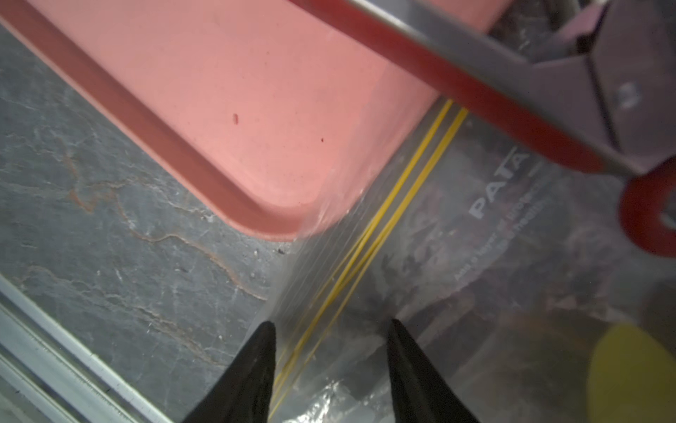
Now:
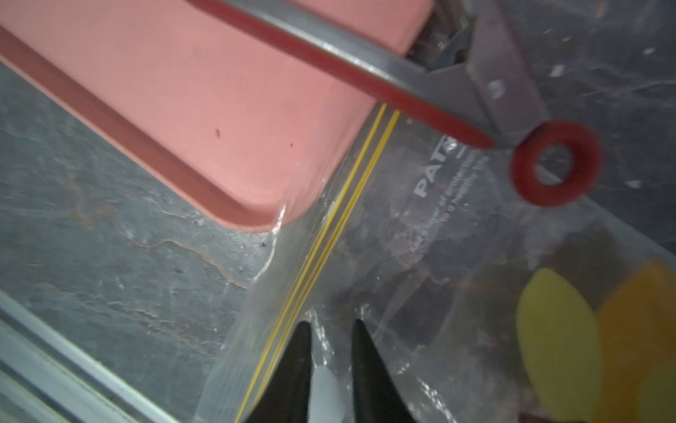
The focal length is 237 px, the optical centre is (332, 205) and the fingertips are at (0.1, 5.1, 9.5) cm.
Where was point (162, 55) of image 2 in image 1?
[175, 19]
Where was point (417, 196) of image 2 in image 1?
[472, 216]
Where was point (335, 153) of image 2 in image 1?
[379, 156]
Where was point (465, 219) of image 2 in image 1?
[526, 248]
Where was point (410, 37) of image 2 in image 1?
[492, 14]
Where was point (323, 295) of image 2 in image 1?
[347, 315]
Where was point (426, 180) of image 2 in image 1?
[485, 199]
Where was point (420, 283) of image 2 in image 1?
[460, 315]
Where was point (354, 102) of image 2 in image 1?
[409, 95]
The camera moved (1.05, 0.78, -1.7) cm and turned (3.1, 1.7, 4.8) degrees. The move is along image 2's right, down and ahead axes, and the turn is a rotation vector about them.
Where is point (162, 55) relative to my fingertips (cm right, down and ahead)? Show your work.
In image 1: (175, 19)
Lens distortion: small
Without the rotation = (175, 19) rotated by (-3.1, -1.7, -4.8) degrees = (157, 49)
Parallax in y = 49 - 55 = -6 px, too small to triangulate
Depth by eye ≈ 10.7 cm
Right of the camera ≈ -7.7 cm
Down from the camera ≈ -6.3 cm
From the fingertips = (right, down, depth) - fingertips = (-7.7, -6.3, 10.7) - (0.1, 5.1, 9.5) = (-7.8, -11.4, 1.2) cm
Between the fingers? no
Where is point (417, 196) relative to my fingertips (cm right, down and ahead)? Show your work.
In image 1: (472, 216)
Lens distortion: small
Without the rotation = (472, 216) rotated by (-3.1, -1.7, -4.8) degrees = (464, 217)
Parallax in x = 464 - 417 = 47 px
Pixels from centre = 464 - 332 = 132 px
Depth = (focal length × move right - pixels from centre × move ahead) / parallax = (237 × 1.05 - 132 × (-1.7)) / 47 = (248.85 - (-224.4)) / 47 = 473.25 / 47 = 10.1 cm
Right of the camera = (x - centre x) × depth / focal length = (417 - 332) × 10.1 / 237 = 3.6 cm
Down from the camera = (y - centre y) × depth / focal length = (196 - 205) × 10.1 / 237 = -0.4 cm
From the fingertips = (right, down, depth) - fingertips = (3.6, -0.4, 10.1) - (0.1, 5.1, 9.5) = (3.5, -5.5, 0.6) cm
Between the fingers? no
